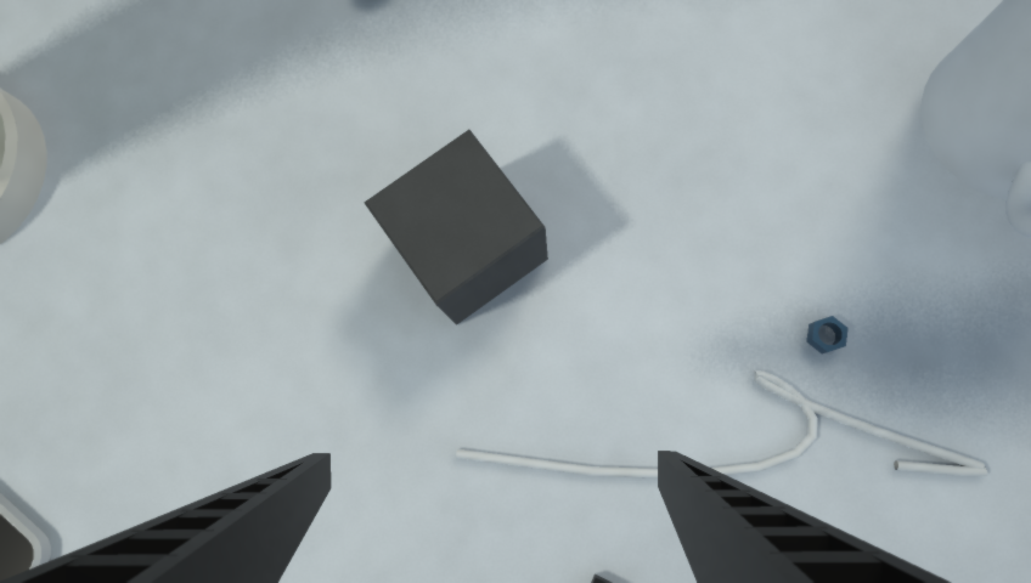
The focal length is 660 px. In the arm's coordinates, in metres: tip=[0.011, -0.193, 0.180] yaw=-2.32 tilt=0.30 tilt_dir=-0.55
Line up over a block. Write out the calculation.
Block: pixel (461, 227)
Spot straight below the gripper: (528, 449)
Gap right in the picture ≈ -0.021 m
Gap up in the picture ≈ 0.079 m
Picture right, in the arm's axes = (cos(yaw), sin(yaw)) = (cos(-2.32), sin(-2.32)) = (-0.681, -0.732)
Picture up, in the arm's axes = (-sin(yaw), cos(yaw)) = (0.732, -0.681)
Move = gap right · picture right + gap up · picture up = -0.021 · (-0.681, -0.732) + 0.079 · (0.732, -0.681) = (0.072, -0.038) m
Target = tip + move = (0.011, -0.193) + (0.072, -0.038) = (0.083, -0.231) m
Distance to move = √(0.072² + (-0.038)²) = 0.081 m
Lined up already (within 0.02 m)? 0.081 ≥ 0.02, so no
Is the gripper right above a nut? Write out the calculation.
Nut: pixel (837, 329)
Spot straight below the gripper: (528, 449)
Gap right in the picture ≈ 0.123 m
Gap up in the picture ≈ 0.047 m
Picture right, in the arm's axes = (cos(yaw), sin(yaw)) = (cos(-2.32), sin(-2.32)) = (-0.681, -0.732)
Picture up, in the arm's axes = (-sin(yaw), cos(yaw)) = (0.732, -0.681)
Move = gap right · picture right + gap up · picture up = 0.123 · (-0.681, -0.732) + 0.047 · (0.732, -0.681) = (-0.049, -0.122) m
Target = tip + move = (0.011, -0.193) + (-0.049, -0.122) = (-0.038, -0.315) m
Distance to move = √((-0.049)² + (-0.122)²) = 0.131 m
Lined up (within 0.02 m)? 0.131 ≥ 0.02, so no
